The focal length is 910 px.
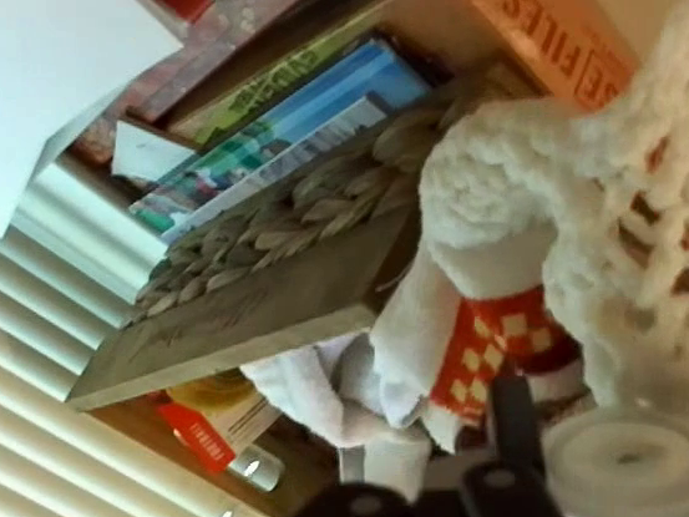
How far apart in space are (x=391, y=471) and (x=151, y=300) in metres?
0.159

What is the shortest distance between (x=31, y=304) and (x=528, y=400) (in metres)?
0.474

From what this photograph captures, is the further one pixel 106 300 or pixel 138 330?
pixel 106 300

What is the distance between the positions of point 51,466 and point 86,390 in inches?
3.81

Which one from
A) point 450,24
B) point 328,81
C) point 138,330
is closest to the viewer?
point 450,24

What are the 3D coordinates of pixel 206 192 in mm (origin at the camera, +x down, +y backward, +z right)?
(-35, -507, -72)

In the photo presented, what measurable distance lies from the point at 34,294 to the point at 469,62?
0.333 m

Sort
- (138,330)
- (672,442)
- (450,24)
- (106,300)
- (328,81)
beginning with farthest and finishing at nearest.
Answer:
(106,300)
(138,330)
(328,81)
(450,24)
(672,442)

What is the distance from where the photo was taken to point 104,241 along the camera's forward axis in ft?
1.929

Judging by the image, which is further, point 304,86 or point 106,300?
point 106,300

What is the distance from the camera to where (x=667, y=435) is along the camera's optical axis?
150mm

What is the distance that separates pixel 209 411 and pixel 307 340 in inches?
9.70

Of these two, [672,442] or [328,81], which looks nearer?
[672,442]

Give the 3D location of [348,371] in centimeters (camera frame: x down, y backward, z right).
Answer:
(5.7, -45.6, 0.2)

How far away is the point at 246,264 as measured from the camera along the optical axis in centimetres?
40.8

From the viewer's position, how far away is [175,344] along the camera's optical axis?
1.377 feet

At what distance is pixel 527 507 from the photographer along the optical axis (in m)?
0.115

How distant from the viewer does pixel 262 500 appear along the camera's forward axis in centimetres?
56.5

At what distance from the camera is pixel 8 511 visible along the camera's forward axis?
1.801 feet

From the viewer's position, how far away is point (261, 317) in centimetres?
34.5

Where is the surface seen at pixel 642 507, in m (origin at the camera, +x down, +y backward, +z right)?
(0.040, -0.139, 0.047)

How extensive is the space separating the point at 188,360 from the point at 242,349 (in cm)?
4.9

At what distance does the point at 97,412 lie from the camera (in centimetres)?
52.2
